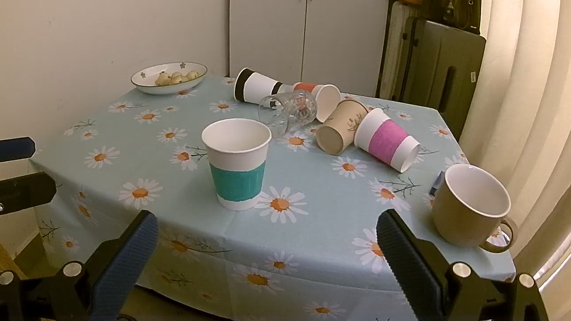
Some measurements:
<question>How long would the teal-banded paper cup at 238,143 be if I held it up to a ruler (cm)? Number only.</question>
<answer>10.5</answer>
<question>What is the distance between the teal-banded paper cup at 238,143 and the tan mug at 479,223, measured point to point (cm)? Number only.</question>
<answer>29.2</answer>
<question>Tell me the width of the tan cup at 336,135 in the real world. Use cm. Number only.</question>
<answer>5.1</answer>
